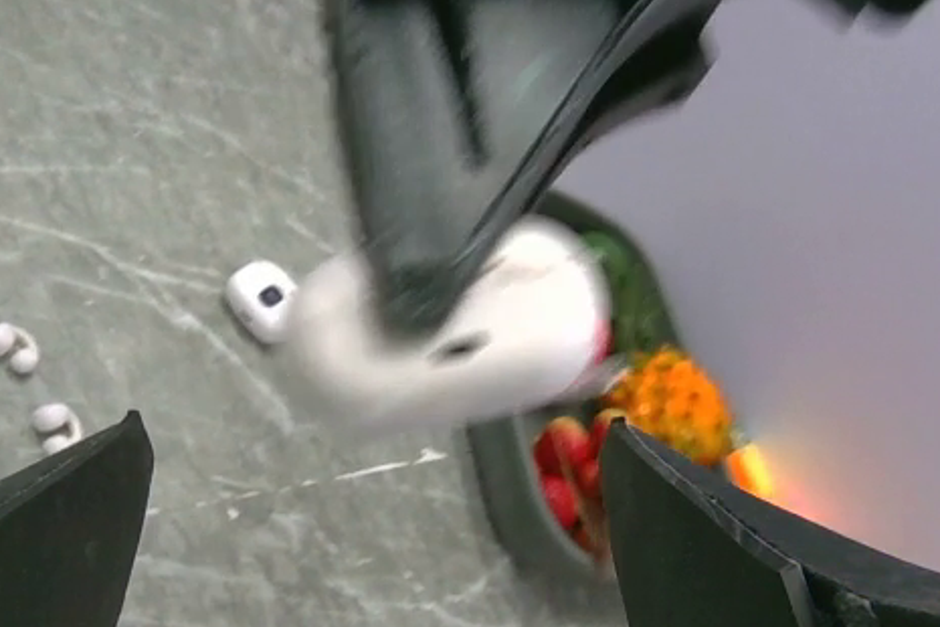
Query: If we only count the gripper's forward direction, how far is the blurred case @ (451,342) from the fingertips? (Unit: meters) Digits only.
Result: 0.020
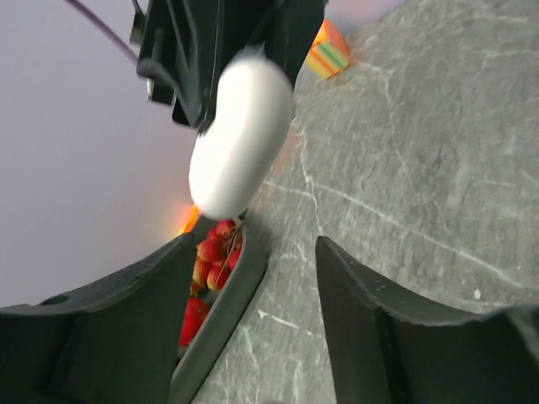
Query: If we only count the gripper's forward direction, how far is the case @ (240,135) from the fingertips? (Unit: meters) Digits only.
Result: 0.006
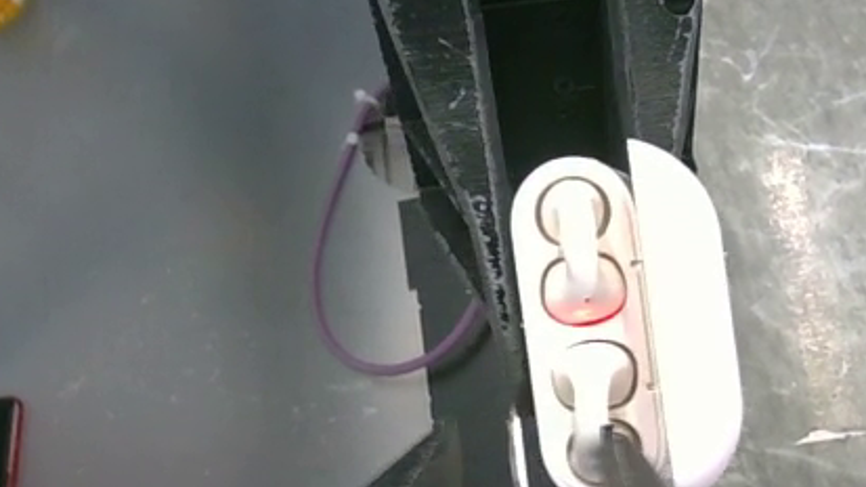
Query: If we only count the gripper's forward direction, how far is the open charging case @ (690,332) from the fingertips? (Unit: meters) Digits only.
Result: 0.015
